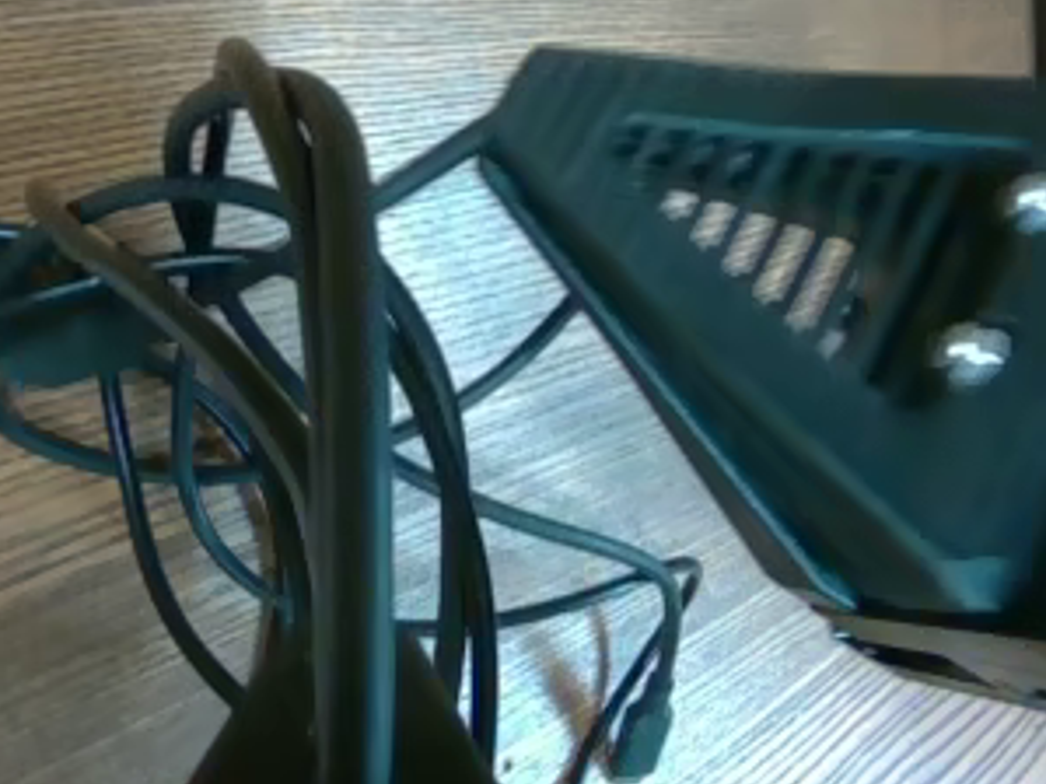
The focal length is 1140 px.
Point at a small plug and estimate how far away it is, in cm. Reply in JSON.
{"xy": [645, 729], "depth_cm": 30.0}
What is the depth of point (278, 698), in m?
0.076
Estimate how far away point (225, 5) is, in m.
0.226
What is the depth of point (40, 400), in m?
0.200
